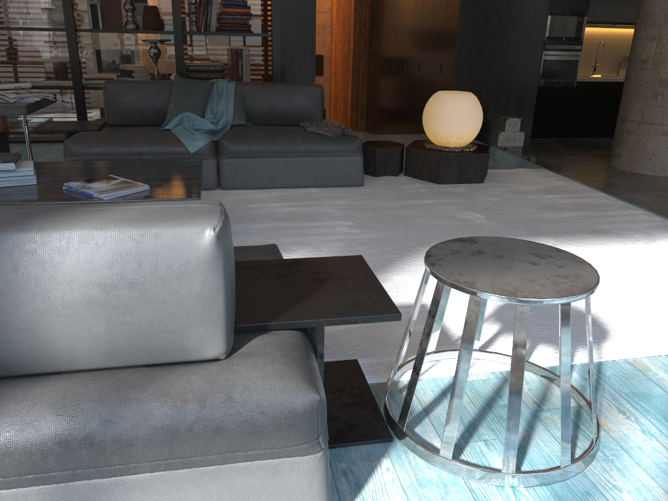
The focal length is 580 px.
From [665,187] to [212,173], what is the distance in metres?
5.14

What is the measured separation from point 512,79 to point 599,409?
523 centimetres

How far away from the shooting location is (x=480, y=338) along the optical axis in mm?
2138

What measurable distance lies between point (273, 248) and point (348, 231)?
1.33m

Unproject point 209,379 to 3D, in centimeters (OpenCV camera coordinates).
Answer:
(-25, 26, 117)

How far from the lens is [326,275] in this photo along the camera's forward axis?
167 centimetres

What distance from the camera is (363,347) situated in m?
2.06

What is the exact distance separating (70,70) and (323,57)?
6.33 meters

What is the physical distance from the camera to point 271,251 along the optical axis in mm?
1915

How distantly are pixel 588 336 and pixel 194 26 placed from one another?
16.9 ft

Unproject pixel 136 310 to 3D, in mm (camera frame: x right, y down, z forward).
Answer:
(-395, 119, 1157)

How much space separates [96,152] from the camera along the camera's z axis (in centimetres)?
381

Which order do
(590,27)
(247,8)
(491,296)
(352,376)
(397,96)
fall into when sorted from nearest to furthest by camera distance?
(491,296)
(352,376)
(247,8)
(397,96)
(590,27)

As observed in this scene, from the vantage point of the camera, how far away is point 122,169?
125 inches

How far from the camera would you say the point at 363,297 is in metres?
1.54

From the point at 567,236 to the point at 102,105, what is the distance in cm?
492

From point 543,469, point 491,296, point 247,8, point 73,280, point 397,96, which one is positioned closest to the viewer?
point 73,280

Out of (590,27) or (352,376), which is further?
(590,27)

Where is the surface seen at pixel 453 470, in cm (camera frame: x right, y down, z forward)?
(30, 55, 146)

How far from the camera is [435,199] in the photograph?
3933 millimetres

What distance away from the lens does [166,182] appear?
2.93 meters

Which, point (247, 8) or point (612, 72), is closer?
point (247, 8)
